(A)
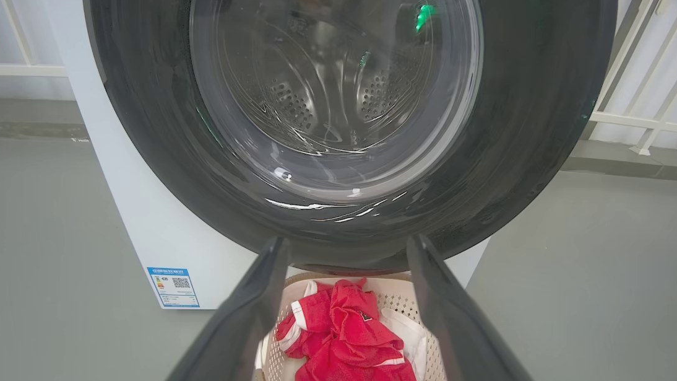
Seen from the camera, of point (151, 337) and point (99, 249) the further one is point (99, 249).
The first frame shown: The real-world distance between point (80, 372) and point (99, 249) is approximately 26.8 cm.
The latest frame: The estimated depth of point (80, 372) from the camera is 42.5 cm.
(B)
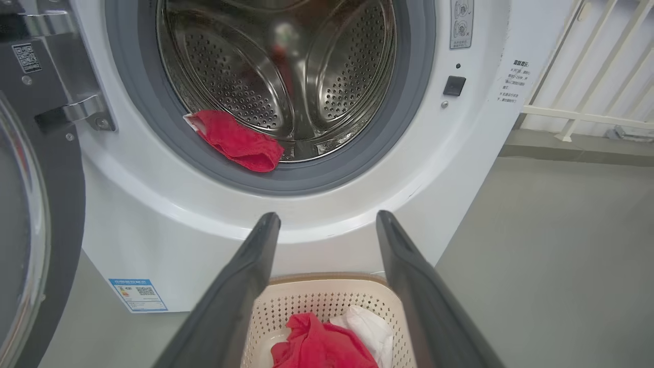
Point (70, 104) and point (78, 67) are 3.7 cm apart.
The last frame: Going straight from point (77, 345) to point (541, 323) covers 97.1 cm.
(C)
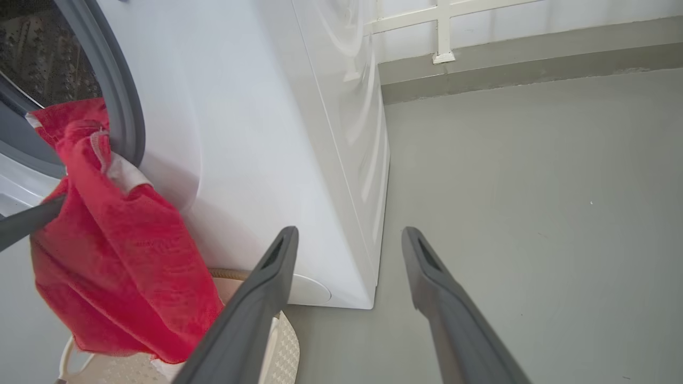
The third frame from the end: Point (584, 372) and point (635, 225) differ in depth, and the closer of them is point (584, 372).
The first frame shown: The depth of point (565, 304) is 68.7 cm.
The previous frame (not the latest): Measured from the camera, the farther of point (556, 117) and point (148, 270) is point (556, 117).
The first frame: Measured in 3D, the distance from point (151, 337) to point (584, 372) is 82.8 cm.
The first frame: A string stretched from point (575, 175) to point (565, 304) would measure 93.3 cm.
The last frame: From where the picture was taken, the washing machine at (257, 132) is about 20.3 cm away.
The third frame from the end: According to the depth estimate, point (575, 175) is 135.2 cm from the camera.
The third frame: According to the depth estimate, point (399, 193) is 61.4 cm from the camera.
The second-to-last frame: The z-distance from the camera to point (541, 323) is 58.6 cm.
